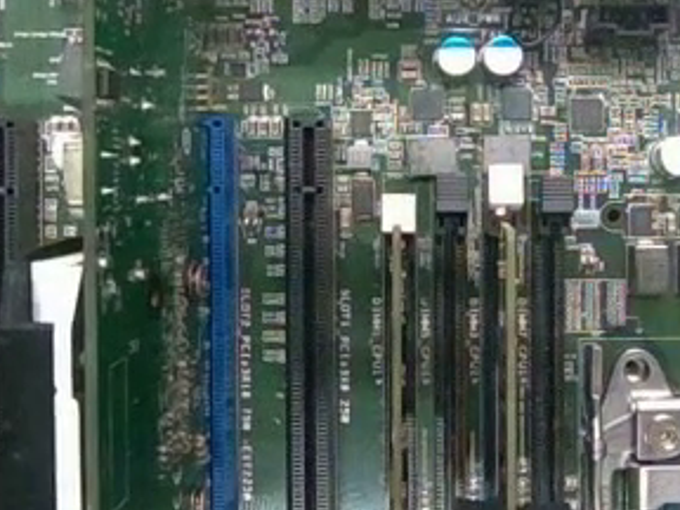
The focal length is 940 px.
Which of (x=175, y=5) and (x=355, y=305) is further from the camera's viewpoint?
(x=355, y=305)

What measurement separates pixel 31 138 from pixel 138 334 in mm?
72

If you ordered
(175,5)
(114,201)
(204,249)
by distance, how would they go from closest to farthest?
1. (114,201)
2. (175,5)
3. (204,249)

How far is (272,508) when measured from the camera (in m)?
0.20

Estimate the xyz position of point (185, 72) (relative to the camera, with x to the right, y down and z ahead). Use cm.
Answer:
(-2.7, -3.2, 16.8)

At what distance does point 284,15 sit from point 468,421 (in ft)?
0.30

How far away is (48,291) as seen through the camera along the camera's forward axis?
0.449ft

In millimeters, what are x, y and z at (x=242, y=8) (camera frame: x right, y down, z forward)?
(-20, -51, 195)

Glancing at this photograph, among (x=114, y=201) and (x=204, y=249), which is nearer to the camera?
(x=114, y=201)

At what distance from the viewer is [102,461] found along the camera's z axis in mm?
134

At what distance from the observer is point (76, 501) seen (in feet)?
0.44

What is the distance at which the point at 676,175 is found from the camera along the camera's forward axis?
7.30 inches

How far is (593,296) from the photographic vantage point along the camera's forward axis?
0.631ft

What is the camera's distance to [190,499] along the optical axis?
6.94 inches

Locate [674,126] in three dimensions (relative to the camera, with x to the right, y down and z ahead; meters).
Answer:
(0.070, -0.027, 0.189)

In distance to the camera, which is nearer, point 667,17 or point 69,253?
point 69,253

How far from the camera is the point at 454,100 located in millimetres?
192

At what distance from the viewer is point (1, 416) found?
133 mm

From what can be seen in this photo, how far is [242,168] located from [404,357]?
52mm

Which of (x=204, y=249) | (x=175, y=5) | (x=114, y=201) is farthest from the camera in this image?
(x=204, y=249)

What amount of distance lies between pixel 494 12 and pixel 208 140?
6.4 centimetres

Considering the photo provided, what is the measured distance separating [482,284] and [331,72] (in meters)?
0.05

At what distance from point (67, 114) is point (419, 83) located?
0.241ft
